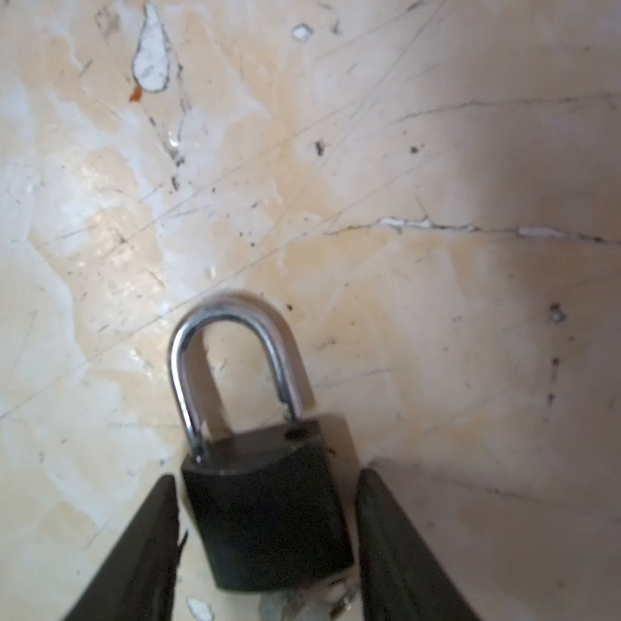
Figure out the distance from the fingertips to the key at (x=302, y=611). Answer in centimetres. 3.0cm
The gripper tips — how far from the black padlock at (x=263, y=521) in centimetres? 0.5cm
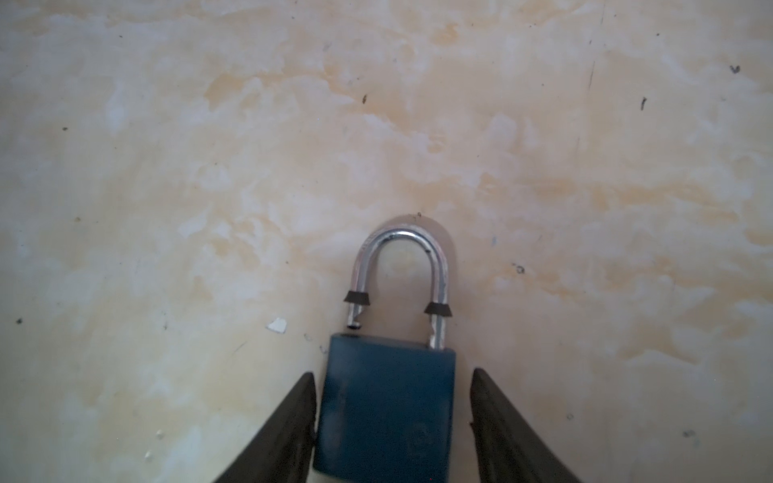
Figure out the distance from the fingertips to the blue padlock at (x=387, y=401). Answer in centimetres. 0.9cm
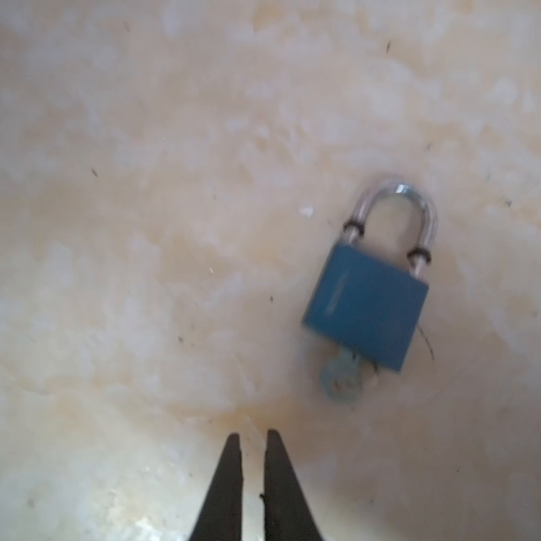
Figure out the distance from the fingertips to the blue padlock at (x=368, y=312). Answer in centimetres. 7.4cm
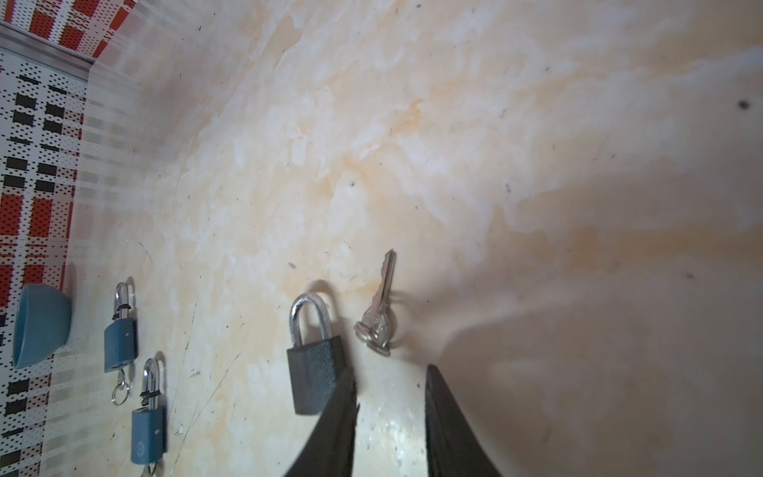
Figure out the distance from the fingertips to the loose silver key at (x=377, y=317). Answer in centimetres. 2.8cm
